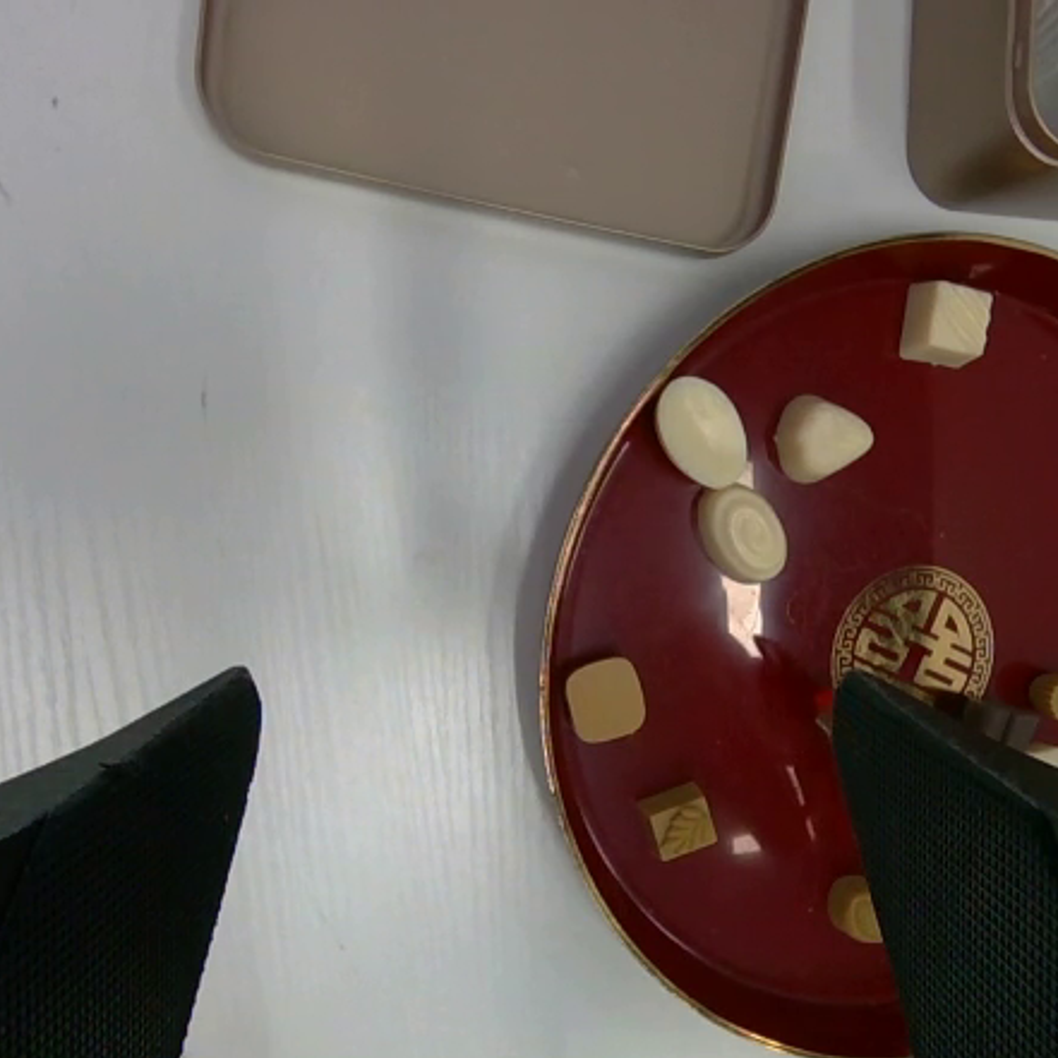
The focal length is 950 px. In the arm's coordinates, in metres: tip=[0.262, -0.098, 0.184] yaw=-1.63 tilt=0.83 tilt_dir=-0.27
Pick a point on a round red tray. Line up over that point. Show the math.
Round red tray: pixel (965, 509)
Going straight down, the gripper lands at: (432, 602)
Error right in the picture ≈ 0.199 m
Error up in the picture ≈ 0.032 m
Picture right, in the arm's axes = (cos(yaw), sin(yaw)) = (cos(-1.63), sin(-1.63)) = (-0.059, -0.998)
Picture up, in the arm's axes = (-sin(yaw), cos(yaw)) = (0.998, -0.059)
Move = error right * picture right + error up * picture up = 0.199 * (-0.059, -0.998) + 0.032 * (0.998, -0.059) = (0.020, -0.200) m
New position = tip + move = (0.262, -0.098) + (0.020, -0.200) = (0.282, -0.298) m
Distance to move = sqrt(0.020^2 + (-0.200)^2) = 0.201 m
Already lined up (within 0.02 m)? 0.201 >= 0.02, so no
